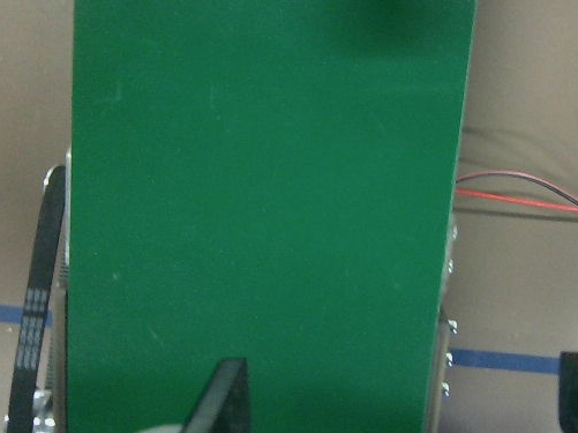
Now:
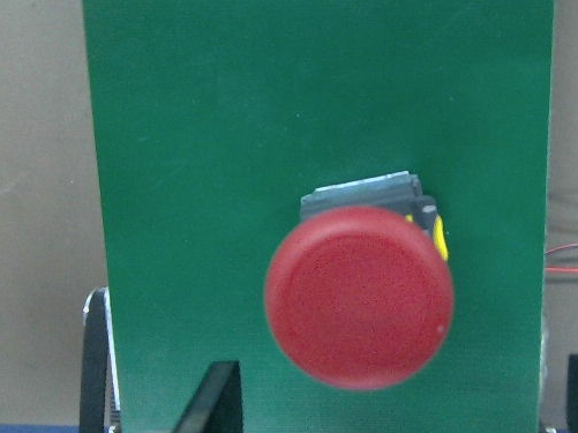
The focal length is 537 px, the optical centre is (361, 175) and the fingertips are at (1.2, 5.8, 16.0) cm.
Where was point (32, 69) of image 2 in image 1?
out of view
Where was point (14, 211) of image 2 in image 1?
out of view
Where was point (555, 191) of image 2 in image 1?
[483, 129]
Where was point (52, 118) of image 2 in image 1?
[33, 9]
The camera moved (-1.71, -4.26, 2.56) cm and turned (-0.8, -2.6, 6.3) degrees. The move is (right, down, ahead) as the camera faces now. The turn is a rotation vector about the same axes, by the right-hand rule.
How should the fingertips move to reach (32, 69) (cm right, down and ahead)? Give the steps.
Match in image 1: out of view, so can't triangulate
Depth: about 24.8 cm
Right of the camera = (x - centre x) * depth / focal length = (32 - 361) * 24.8 / 537 = -15.2 cm
Down from the camera = (y - centre y) * depth / focal length = (69 - 175) * 24.8 / 537 = -4.9 cm
From the fingertips = (right, down, depth) - fingertips = (-15.2, -4.9, 24.8) - (1.2, 5.8, 16.0) = (-16.4, -10.7, 8.8) cm
Between the fingers? no
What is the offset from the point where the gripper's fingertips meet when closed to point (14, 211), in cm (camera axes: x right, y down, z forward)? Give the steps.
Match in image 1: out of view, so can't triangulate
Depth: about 25.9 cm
Right of the camera = (x - centre x) * depth / focal length = (14 - 361) * 25.9 / 537 = -16.7 cm
Down from the camera = (y - centre y) * depth / focal length = (211 - 175) * 25.9 / 537 = 1.7 cm
From the fingertips = (right, down, depth) - fingertips = (-16.7, 1.7, 25.9) - (1.2, 5.8, 16.0) = (-17.9, -4.1, 9.9) cm
Between the fingers? no
